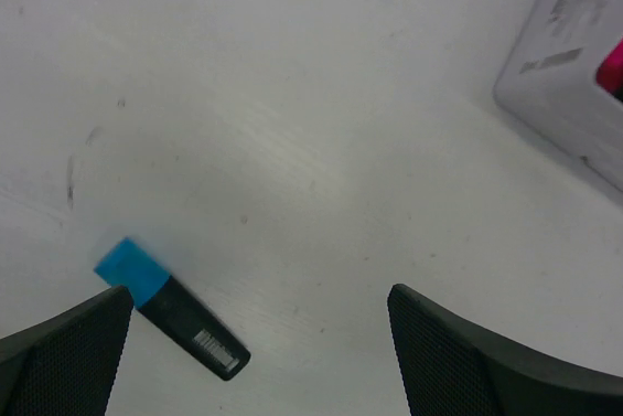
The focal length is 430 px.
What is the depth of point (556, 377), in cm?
7.1
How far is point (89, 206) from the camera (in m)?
0.233
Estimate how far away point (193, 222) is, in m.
0.249
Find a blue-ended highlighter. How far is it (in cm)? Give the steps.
Position in the image: (165, 304)
Endpoints: (109, 252), (240, 369)
Span in pixels = √((240 − 109)² + (369 − 252)²) = 176 px
Actual span ≈ 10.3 cm
Distance from the camera = focal length × actual span ÷ span in pixels = 430 × 10.3 ÷ 176 = 25.2 cm
